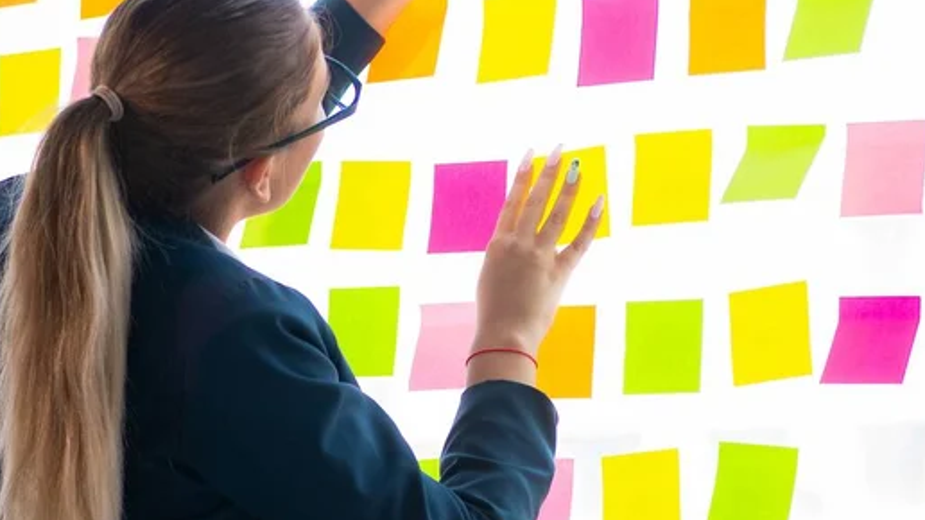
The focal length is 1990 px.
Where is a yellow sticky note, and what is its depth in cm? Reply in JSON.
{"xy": [771, 334], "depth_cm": 161.9}
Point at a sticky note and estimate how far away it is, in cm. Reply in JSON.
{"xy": [775, 162], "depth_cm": 162.6}
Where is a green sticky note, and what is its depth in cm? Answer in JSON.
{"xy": [752, 492], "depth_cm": 161.6}
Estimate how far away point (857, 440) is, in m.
1.601
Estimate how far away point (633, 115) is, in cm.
166.4
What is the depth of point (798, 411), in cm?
161.1
